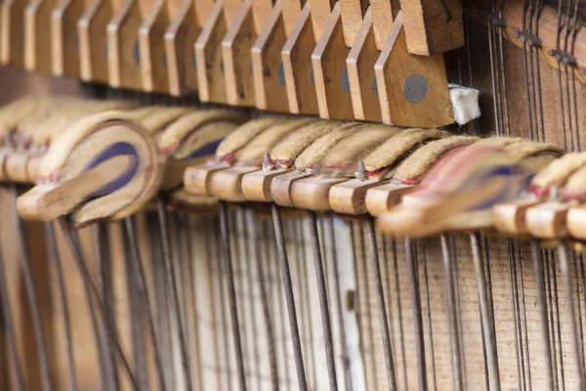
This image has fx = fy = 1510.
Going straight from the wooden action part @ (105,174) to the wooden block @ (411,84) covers 0.123 m.
